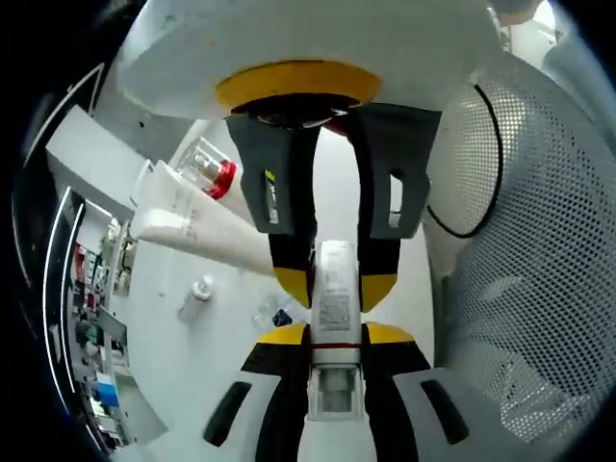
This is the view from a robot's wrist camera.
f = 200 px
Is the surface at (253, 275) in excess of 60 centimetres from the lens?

no

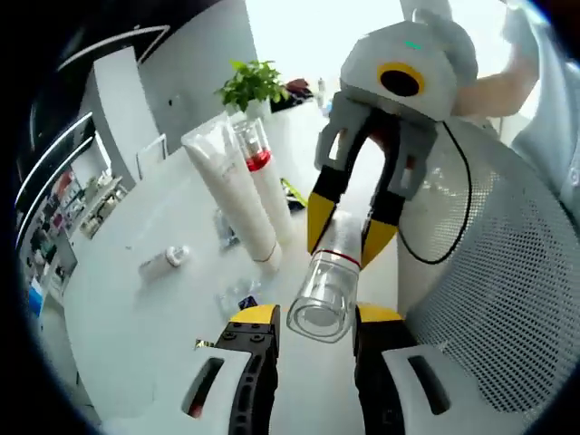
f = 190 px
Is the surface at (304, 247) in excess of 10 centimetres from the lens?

yes

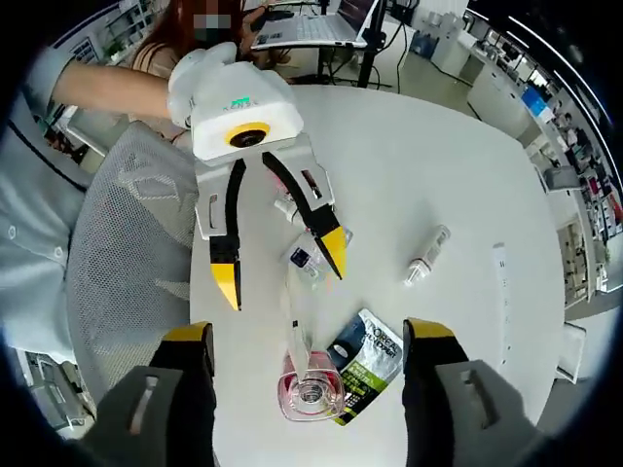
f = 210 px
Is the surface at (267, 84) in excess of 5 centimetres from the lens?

yes

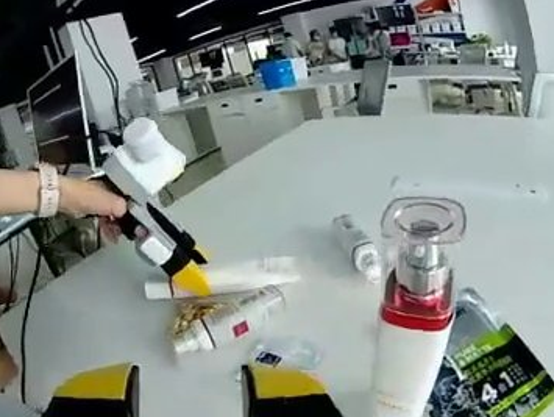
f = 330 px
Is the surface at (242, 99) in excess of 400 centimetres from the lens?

no

